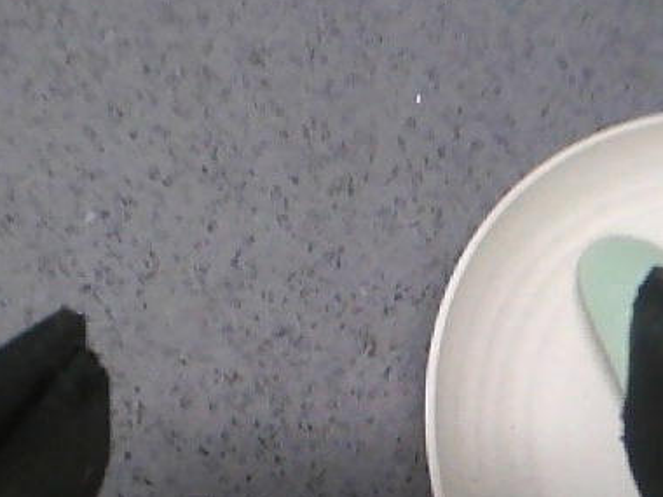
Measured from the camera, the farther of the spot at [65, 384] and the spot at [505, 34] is the spot at [505, 34].
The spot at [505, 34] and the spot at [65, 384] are 28.8cm apart.
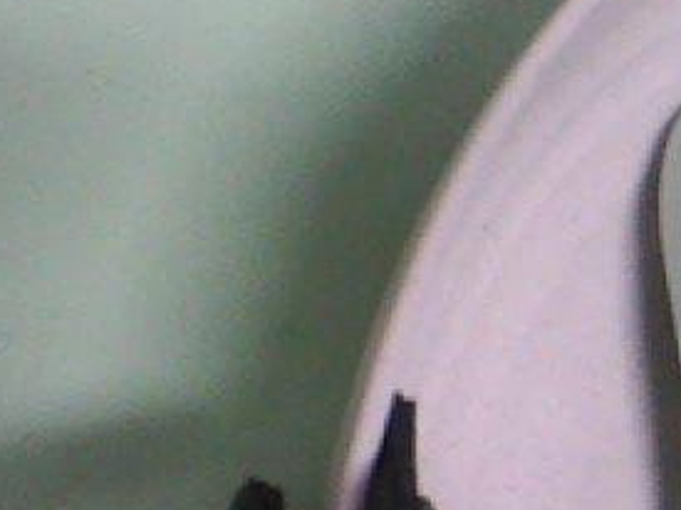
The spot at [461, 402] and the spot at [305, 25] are 5.9cm apart.
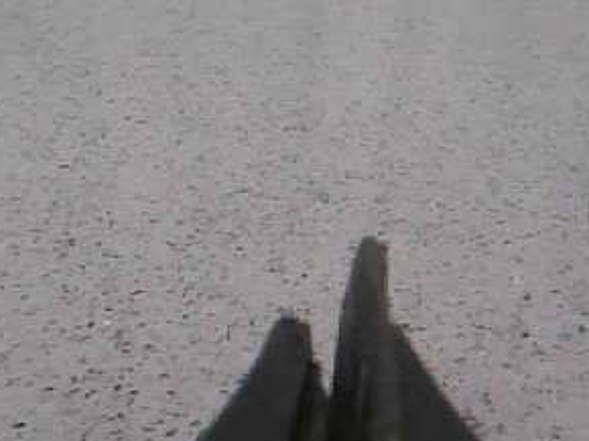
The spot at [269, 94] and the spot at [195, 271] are 15.4cm apart.
